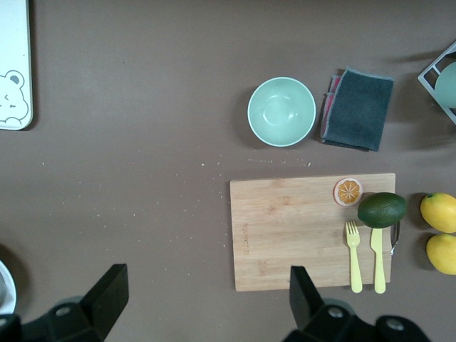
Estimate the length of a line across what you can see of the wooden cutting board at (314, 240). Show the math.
Physical size ≈ 23.6 cm
Opposite edges: (312, 176), (317, 287)
Apparent size = √((317 − 312)² + (287 − 176)²) = 111 px
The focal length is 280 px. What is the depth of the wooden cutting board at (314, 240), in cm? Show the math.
Distance from the camera = focal length × physical size ÷ apparent size = 280 × 23.6 ÷ 111 = 59.5 cm
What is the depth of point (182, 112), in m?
0.534
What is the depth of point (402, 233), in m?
0.567
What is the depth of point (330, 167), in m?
0.548
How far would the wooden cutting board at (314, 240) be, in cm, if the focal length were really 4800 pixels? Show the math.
Distance from the camera = focal length × physical size ÷ apparent size = 4800 × 23.6 ÷ 111 = 1020.5 cm
